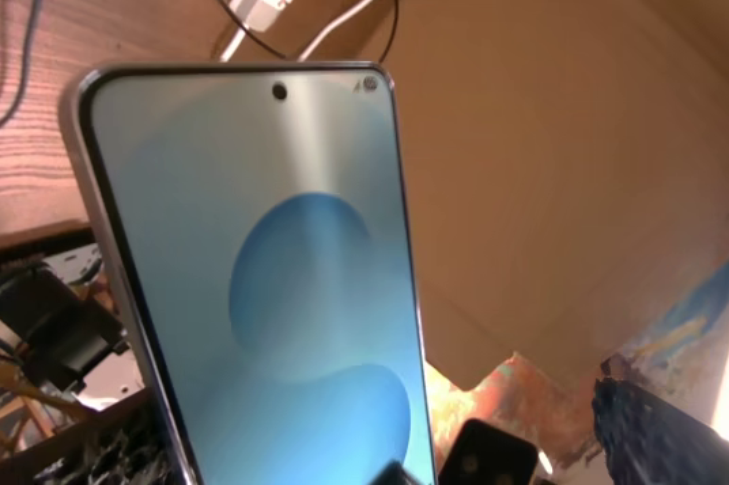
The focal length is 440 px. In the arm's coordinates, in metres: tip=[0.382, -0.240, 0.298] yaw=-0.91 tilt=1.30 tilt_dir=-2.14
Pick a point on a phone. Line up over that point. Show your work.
Phone: at (234, 158)
Where the gripper would land: (299, 312)
Gap right in the picture ≈ 0.018 m, after correcting for the viewing angle (in raw pixels, the point is left of the landing spot)
Gap up in the picture ≈ 0.013 m
Picture right, in the arm's axes = (cos(yaw), sin(yaw)) = (cos(-0.91), sin(-0.91)) = (0.614, -0.790)
Picture up, in the arm's axes = (-sin(yaw), cos(yaw)) = (0.790, 0.614)
Move = gap right · picture right + gap up · picture up = 0.018 · (0.614, -0.790) + 0.013 · (0.790, 0.614) = (0.021, -0.006) m
New position = tip + move = (0.382, -0.240) + (0.021, -0.006) = (0.403, -0.246) m
Length of the move = √(0.021² + (-0.006)²) = 0.022 m
Lined up to begin with (within 0.02 m)? 0.022 ≥ 0.02, so no
